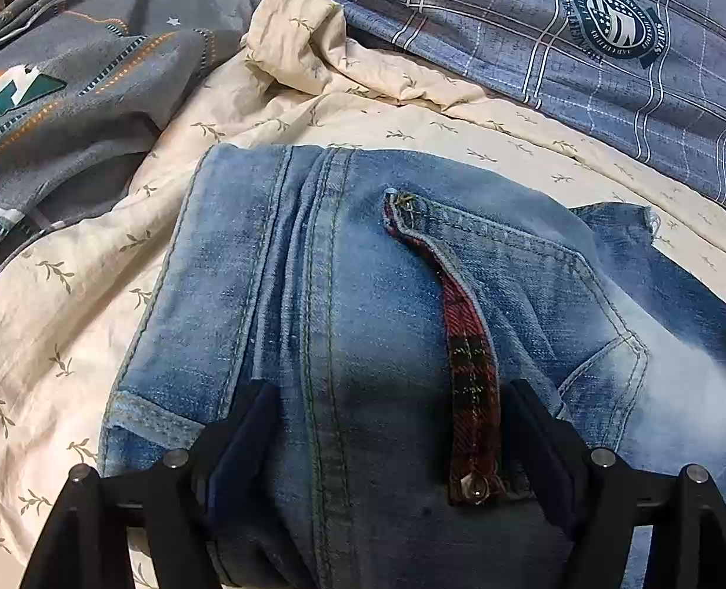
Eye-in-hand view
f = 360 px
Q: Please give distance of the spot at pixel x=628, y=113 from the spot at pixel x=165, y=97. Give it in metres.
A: 0.468 metres
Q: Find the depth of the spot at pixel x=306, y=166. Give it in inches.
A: 5.4 inches
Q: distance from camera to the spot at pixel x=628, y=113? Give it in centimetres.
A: 30.4 centimetres
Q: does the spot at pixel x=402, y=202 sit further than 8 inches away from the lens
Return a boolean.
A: false
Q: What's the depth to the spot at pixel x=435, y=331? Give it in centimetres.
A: 10.6 centimetres
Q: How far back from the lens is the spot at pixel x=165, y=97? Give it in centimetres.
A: 18.1 centimetres
